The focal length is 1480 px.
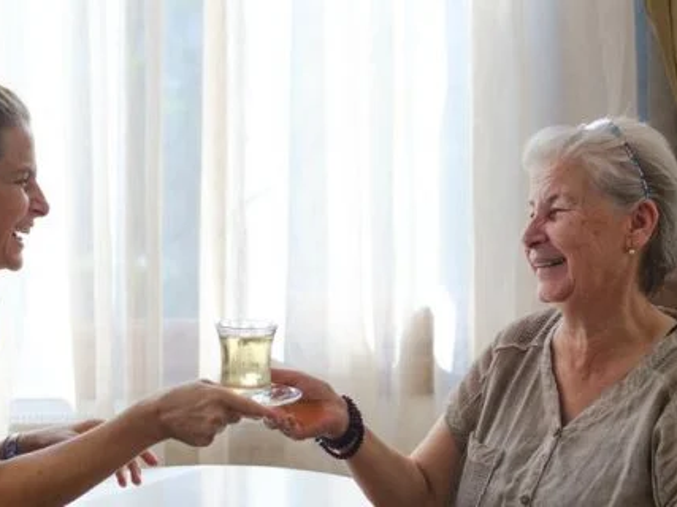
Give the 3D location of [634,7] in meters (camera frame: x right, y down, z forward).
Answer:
(0.60, -0.50, 3.03)

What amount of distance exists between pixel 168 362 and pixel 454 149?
736 millimetres

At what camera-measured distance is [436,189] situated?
300 cm

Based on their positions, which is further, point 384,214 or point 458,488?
point 384,214

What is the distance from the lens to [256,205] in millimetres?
2983

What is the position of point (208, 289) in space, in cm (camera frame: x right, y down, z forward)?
(-26, 7, 298)

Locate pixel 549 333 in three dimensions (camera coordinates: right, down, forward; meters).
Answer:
(0.31, 0.12, 2.21)

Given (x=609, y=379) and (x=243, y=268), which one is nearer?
(x=609, y=379)

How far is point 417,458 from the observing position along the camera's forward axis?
2.24 metres

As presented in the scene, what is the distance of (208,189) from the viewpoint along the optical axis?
2.95 meters

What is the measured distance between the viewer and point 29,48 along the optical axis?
115 inches

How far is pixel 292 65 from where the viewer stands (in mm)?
2961

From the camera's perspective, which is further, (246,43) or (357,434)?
(246,43)

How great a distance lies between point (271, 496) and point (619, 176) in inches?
28.4

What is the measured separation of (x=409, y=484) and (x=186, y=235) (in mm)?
1006

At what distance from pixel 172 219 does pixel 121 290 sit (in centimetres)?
18

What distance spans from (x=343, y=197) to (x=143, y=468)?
2.42ft

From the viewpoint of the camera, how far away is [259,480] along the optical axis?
240 cm

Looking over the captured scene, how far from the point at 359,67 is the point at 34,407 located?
0.97m

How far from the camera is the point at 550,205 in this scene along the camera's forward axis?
6.94 ft

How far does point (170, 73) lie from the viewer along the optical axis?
2.97 meters
